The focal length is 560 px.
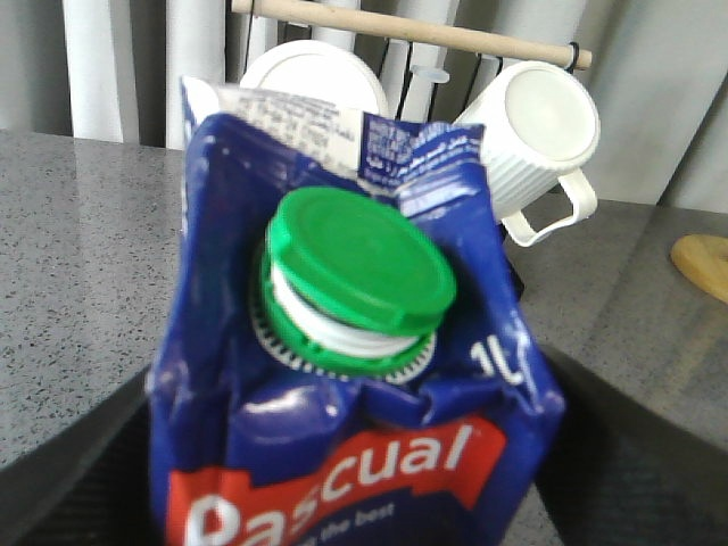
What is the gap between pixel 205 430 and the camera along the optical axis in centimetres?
6.0

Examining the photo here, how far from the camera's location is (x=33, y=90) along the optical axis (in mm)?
514

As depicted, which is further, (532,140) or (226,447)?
(532,140)

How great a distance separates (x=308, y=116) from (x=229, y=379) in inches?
2.36

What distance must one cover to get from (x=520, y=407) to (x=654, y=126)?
61.3 cm

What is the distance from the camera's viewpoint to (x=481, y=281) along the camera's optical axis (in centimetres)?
7.9

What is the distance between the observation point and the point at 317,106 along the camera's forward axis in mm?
109

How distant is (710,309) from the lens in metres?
0.49

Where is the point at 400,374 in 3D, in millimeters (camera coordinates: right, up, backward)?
(5, -15, -70)

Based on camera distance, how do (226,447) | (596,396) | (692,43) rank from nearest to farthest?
(226,447), (596,396), (692,43)

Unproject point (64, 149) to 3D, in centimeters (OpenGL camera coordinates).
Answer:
(-26.5, 8.9, -50.0)

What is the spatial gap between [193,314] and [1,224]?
0.40 metres

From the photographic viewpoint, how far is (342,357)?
2.67 inches

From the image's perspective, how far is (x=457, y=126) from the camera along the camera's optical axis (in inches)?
4.31

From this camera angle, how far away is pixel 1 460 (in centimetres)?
25.2

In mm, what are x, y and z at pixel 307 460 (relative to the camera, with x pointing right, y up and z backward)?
(-6, -23, -62)

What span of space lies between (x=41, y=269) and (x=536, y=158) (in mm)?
316

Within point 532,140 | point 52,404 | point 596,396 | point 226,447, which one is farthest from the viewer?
point 532,140

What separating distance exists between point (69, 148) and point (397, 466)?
20.52 inches

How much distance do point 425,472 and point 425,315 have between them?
21 millimetres

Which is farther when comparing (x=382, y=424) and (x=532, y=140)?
(x=532, y=140)

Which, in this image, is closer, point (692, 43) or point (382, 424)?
point (382, 424)

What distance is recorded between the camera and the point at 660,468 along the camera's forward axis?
0.229 feet
